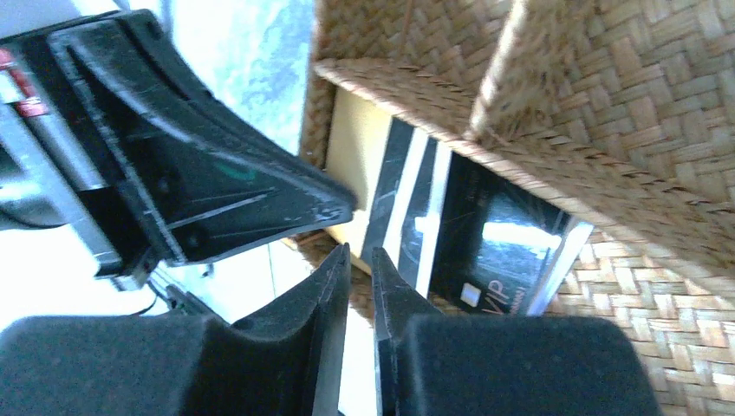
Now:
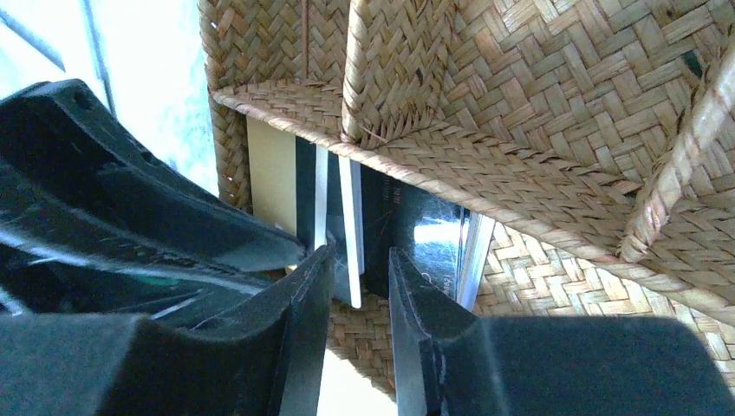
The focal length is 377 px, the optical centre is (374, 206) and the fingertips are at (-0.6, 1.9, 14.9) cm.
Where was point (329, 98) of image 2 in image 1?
[426, 85]
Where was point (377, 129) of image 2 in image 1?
[496, 130]
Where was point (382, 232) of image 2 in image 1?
[457, 231]
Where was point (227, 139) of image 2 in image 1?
[315, 113]
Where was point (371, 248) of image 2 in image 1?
[442, 244]
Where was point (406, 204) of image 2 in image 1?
[491, 209]
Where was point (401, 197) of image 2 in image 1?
[487, 200]
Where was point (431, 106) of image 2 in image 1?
[541, 111]
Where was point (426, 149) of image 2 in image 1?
[539, 158]
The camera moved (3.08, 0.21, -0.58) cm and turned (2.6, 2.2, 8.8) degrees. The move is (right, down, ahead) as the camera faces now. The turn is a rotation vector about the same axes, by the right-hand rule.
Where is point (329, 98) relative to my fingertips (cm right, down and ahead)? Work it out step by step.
Match in image 1: (426, 85)
Lens distortion: small
With the camera's turn undone = (426, 85) rotated by (-2.6, -2.2, -8.8) degrees = (393, 99)
Disparity in x = 393 - 329 = 64 px
Pixels from centre = 393 - 374 = 19 px
Depth = (focal length * move right - pixels from centre * move ahead) / disparity = (377 * 3.08 - 19 * (-0.58)) / 64 = (1161.16 - (-11.02)) / 64 = 1172.18 / 64 = 18.3 cm
Right of the camera = (x - centre x) * depth / focal length = (329 - 374) * 18.3 / 377 = -2.2 cm
Down from the camera = (y - centre y) * depth / focal length = (98 - 206) * 18.3 / 377 = -5.2 cm
From the fingertips = (right, down, depth) - fingertips = (-2.2, -5.2, 18.3) - (-0.6, 1.9, 14.9) = (-1.6, -7.1, 3.4) cm
If I closed now, would that point be between the fingertips? no
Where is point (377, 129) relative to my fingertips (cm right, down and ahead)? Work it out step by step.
Match in image 1: (496, 130)
Lens distortion: small
With the camera's turn undone = (496, 130) rotated by (-2.6, -2.2, -8.8) degrees = (468, 132)
Disparity in x = 468 - 377 = 91 px
Pixels from centre = 468 - 374 = 94 px
Depth = (focal length * move right - pixels from centre * move ahead) / disparity = (377 * 3.08 - 94 * (-0.58)) / 91 = (1161.16 - (-54.52)) / 91 = 1215.68 / 91 = 13.4 cm
Right of the camera = (x - centre x) * depth / focal length = (377 - 374) * 13.4 / 377 = 0.1 cm
Down from the camera = (y - centre y) * depth / focal length = (129 - 206) * 13.4 / 377 = -2.7 cm
From the fingertips = (right, down, depth) - fingertips = (0.1, -2.7, 13.4) - (-0.6, 1.9, 14.9) = (0.7, -4.6, -1.5) cm
If I closed now, would that point be between the fingertips? no
